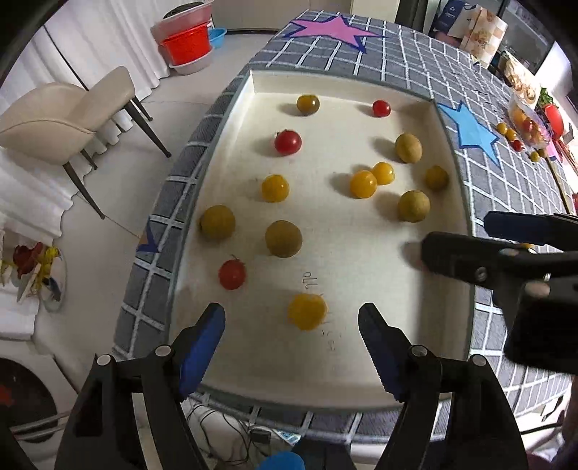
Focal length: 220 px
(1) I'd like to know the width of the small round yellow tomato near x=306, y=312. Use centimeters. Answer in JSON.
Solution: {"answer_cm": 2.4}
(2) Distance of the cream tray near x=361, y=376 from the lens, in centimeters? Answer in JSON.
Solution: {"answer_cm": 13.7}
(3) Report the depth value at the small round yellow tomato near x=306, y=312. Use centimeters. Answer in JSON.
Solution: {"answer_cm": 13.4}
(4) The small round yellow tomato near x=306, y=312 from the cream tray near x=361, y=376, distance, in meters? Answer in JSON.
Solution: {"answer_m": 0.068}
